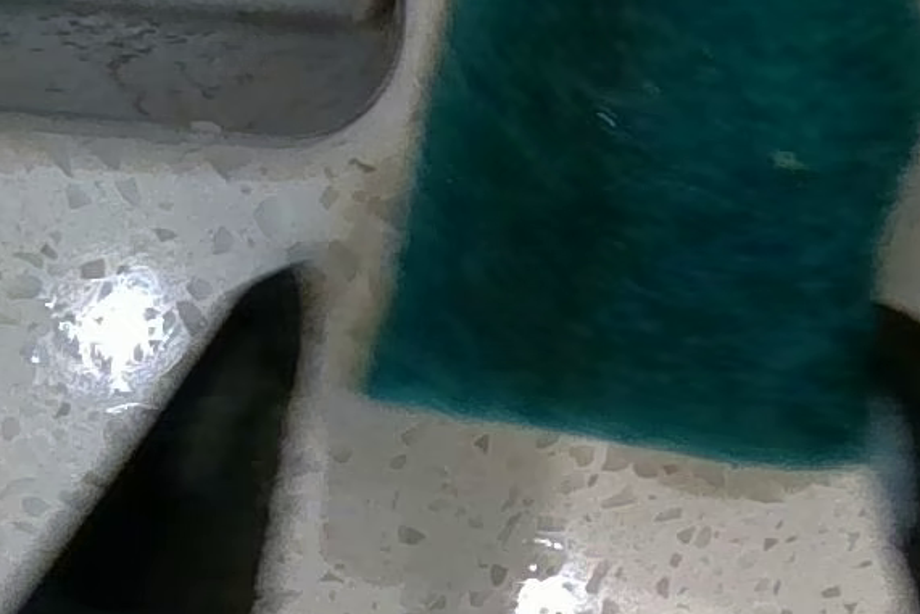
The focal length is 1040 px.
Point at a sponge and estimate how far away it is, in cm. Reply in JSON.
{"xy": [654, 118], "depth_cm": 10.5}
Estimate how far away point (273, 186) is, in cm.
12.6
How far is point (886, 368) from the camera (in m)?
0.109
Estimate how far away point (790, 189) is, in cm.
10.7
